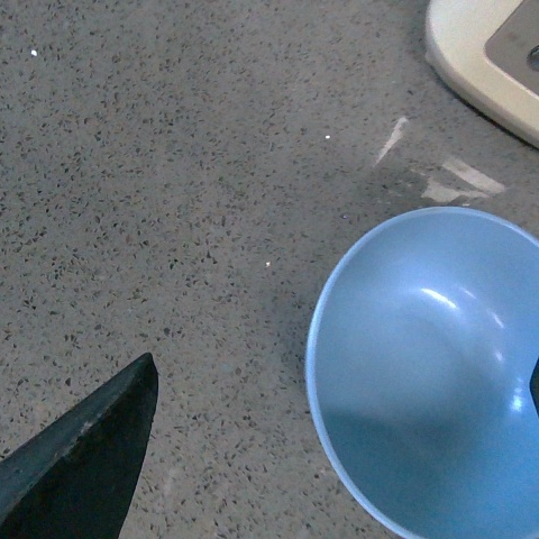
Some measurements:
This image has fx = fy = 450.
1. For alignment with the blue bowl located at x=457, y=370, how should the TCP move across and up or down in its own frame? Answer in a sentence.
It's 7.4 cm to the right and 8.8 cm down in the gripper's frame.
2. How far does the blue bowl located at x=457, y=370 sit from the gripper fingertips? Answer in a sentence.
I'd put it at 15.2 cm.
